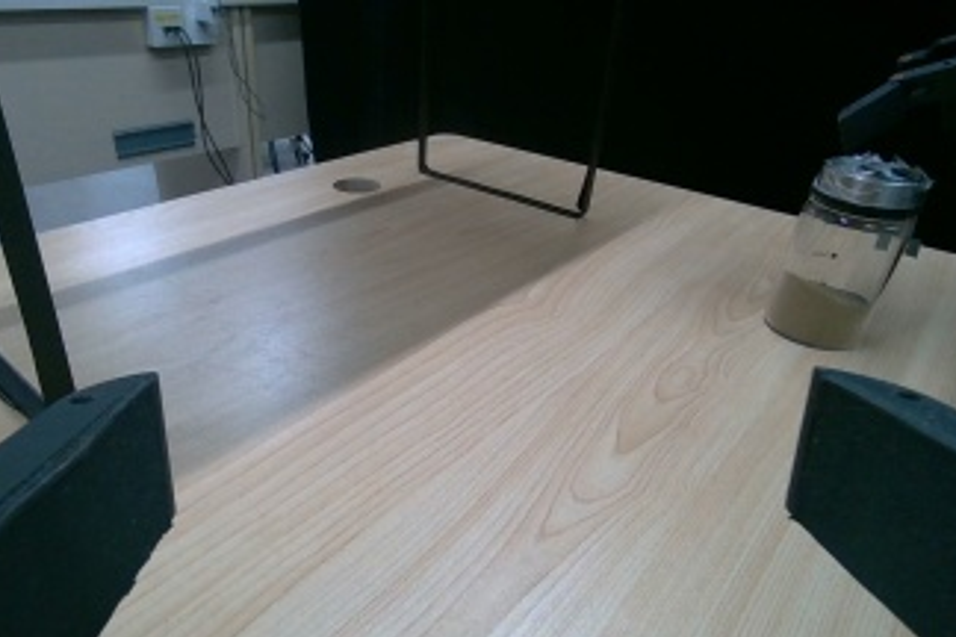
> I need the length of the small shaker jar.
The length of the small shaker jar is about 4.3 inches.
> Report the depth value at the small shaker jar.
The estimated depth of the small shaker jar from the camera is 13.8 inches.
